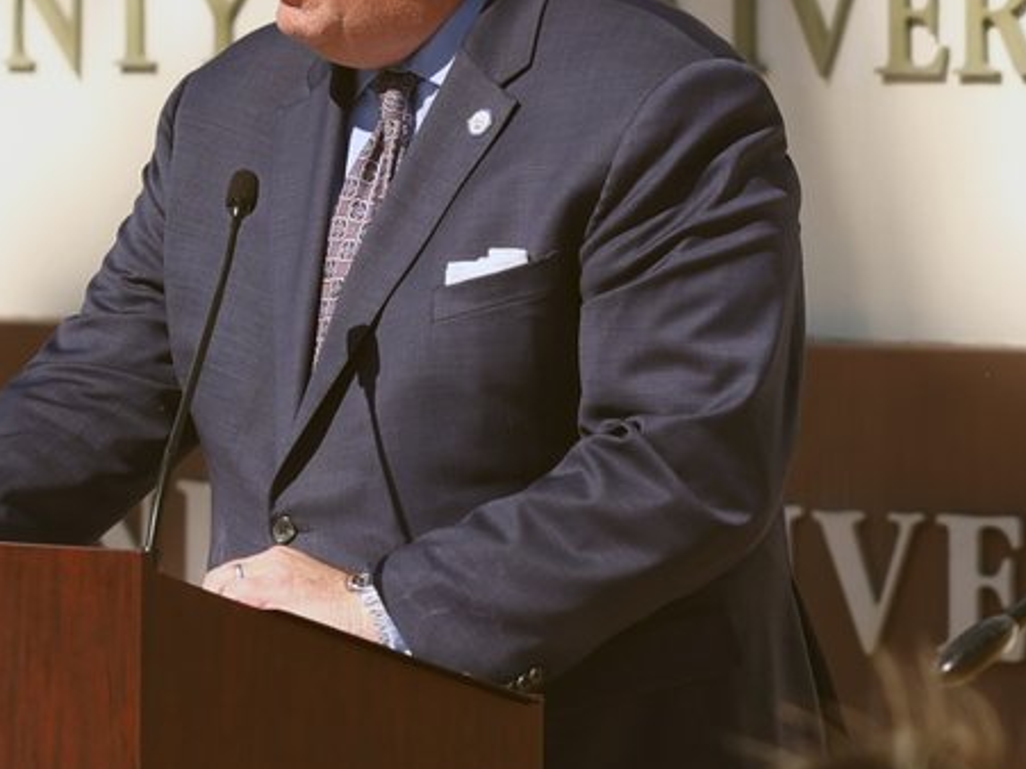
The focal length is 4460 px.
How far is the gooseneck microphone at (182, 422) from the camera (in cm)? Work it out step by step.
Edge pixels: (249, 170), (148, 561)
Actual size parallel to the image plane ≈ 36.5 cm
Size in pixels = √((249 - 148)² + (561 - 170)²) = 404 px
Depth = focal length × actual size / size in pixels = 4460 × 36.5 / 404 = 402.9 cm
